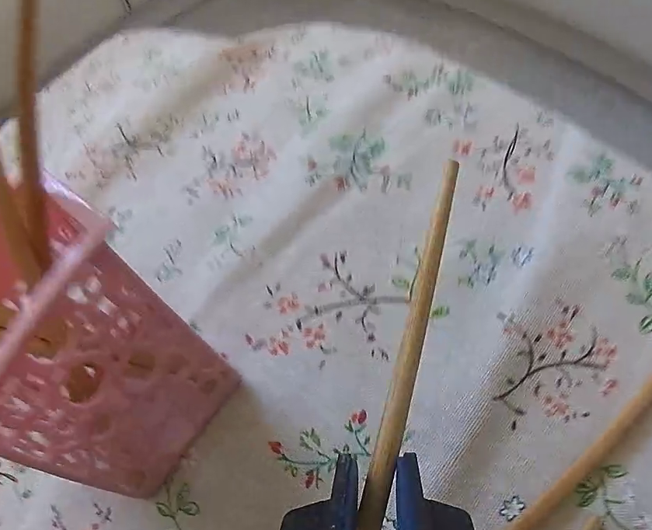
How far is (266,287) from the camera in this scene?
22.6 cm

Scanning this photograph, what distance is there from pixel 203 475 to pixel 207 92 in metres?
0.26

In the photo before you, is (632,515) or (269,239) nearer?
(632,515)

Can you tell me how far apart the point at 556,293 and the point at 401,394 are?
4.15 inches

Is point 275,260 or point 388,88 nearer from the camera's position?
point 275,260

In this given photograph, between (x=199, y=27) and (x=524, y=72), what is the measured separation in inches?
30.22

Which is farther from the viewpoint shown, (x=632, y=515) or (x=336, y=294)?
(x=336, y=294)

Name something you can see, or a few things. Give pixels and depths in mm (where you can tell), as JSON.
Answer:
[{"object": "single wooden chopstick", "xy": [420, 312]}, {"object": "round floral tablecloth", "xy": [303, 156], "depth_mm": 272}, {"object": "pink lattice basket", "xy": [93, 381]}]

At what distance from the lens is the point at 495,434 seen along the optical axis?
0.543 feet

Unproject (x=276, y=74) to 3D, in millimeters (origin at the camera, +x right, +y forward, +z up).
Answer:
(-39, 334, 141)

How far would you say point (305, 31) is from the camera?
1.215 ft

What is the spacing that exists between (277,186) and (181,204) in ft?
0.19

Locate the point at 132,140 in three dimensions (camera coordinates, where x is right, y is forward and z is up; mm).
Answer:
(-138, 317, 93)

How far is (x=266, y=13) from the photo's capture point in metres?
1.01

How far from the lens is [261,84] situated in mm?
330

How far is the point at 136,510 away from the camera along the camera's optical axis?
179 millimetres

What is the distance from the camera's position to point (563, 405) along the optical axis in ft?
0.54

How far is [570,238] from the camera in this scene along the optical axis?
0.21m
